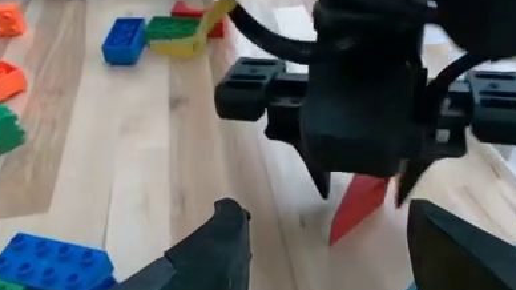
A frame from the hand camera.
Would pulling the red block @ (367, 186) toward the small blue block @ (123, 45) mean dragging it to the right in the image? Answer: no
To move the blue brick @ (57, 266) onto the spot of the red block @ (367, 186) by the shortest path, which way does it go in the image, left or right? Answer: right
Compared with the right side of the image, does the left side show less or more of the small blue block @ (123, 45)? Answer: more
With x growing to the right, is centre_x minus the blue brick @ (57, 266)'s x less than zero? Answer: no
